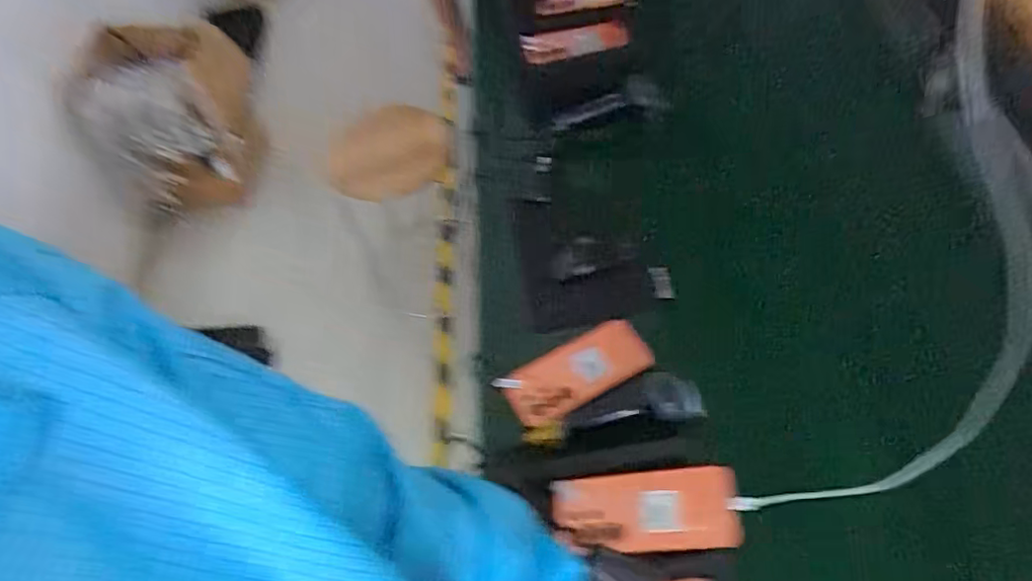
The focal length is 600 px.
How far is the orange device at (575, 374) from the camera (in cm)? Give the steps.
Opposite edges: (512, 410), (642, 338)
True size ≈ 18.2 cm
Apparent size = sqrt((642 - 512)^2 + (410 - 338)^2) = 149 px
Distance = focal length * true size / apparent size = 600 * 18.2 / 149 = 73.3 cm
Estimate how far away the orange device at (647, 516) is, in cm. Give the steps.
Opposite edges: (553, 521), (737, 505)
True size ≈ 18.1 cm
Apparent size = sqrt((737 - 553)^2 + (521 - 505)^2) = 185 px
Distance = focal length * true size / apparent size = 600 * 18.1 / 185 = 58.7 cm
